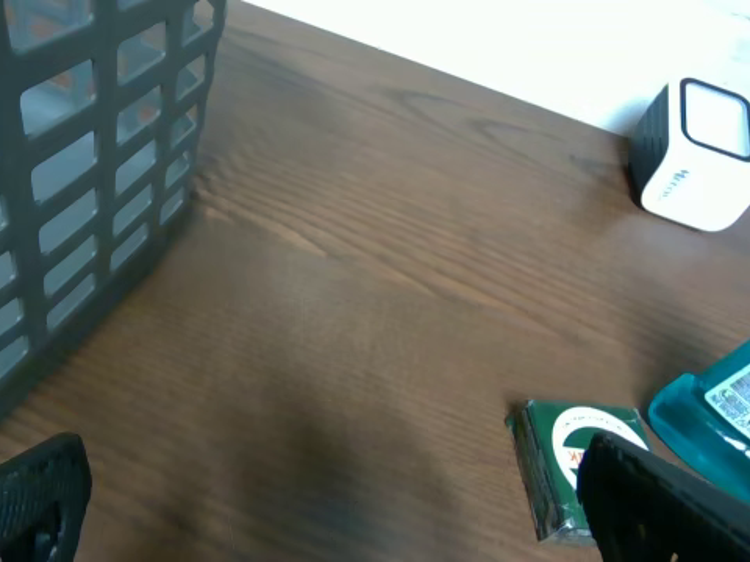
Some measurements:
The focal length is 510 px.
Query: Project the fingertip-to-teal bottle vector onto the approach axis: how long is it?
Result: About 12.5 centimetres, forward only.
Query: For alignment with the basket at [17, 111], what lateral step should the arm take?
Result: My estimate is 7.4 centimetres to the left.
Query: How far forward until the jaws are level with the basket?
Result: It's 5.4 centimetres.
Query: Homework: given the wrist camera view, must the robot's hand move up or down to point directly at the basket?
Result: Move the hand up.
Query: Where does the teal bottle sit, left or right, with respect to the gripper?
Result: It's right for the teal bottle.
